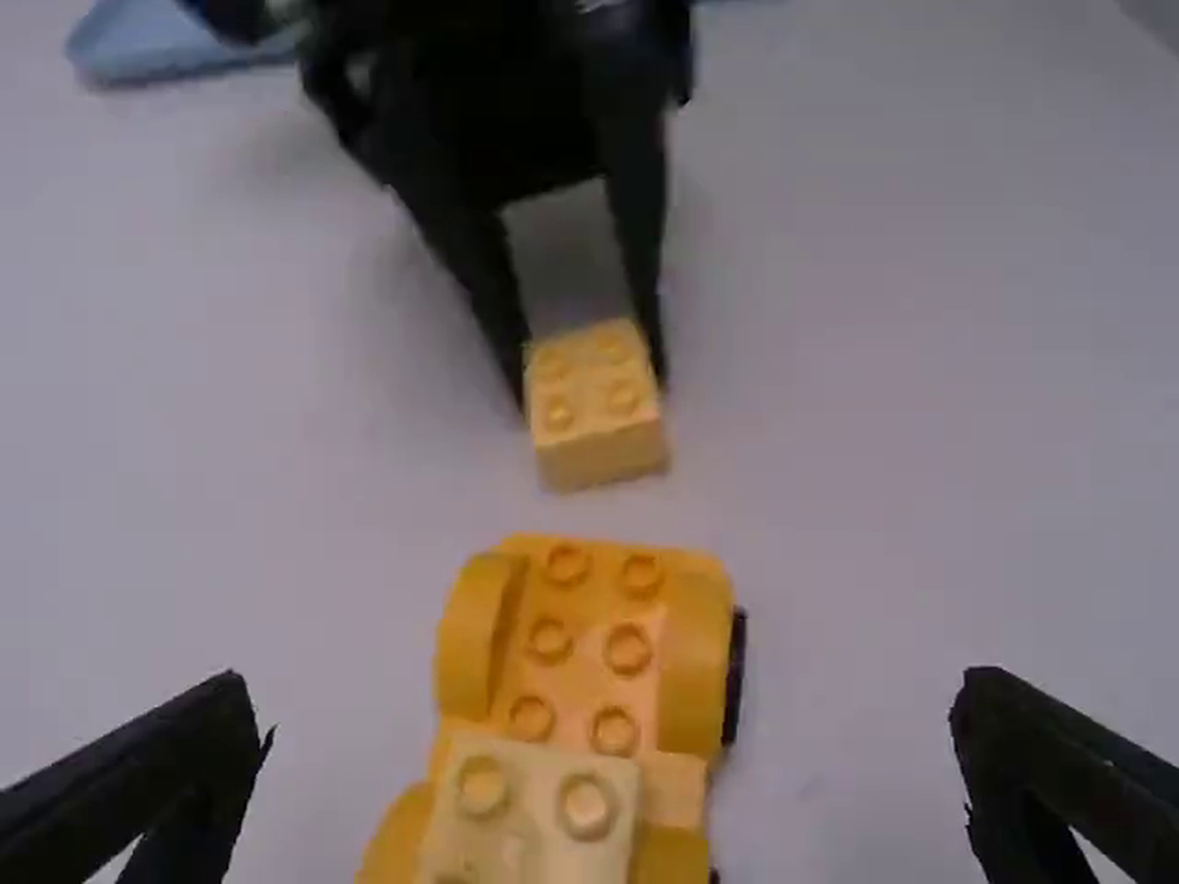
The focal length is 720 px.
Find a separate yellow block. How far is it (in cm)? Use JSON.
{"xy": [592, 391], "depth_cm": 18.3}
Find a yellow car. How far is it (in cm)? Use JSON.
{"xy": [592, 658], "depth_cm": 14.2}
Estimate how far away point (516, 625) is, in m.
0.147
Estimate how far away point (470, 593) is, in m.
0.143
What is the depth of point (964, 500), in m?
0.178
